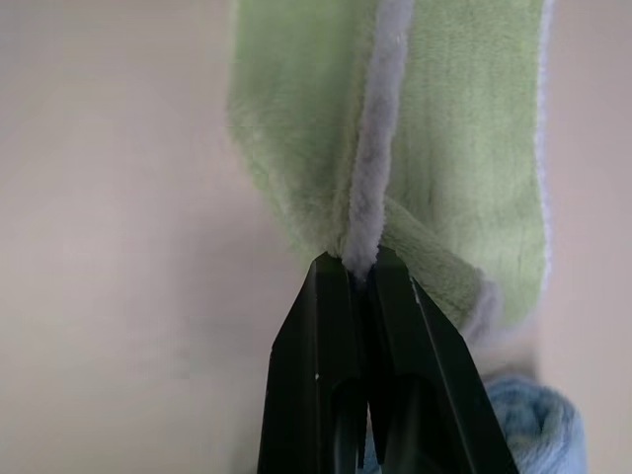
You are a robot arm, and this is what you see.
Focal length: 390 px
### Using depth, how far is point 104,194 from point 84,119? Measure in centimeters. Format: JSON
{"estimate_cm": 2.2}

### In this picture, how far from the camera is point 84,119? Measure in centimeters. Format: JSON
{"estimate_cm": 11.4}

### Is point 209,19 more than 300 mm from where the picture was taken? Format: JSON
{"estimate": false}

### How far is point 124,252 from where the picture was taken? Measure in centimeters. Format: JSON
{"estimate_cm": 11.9}

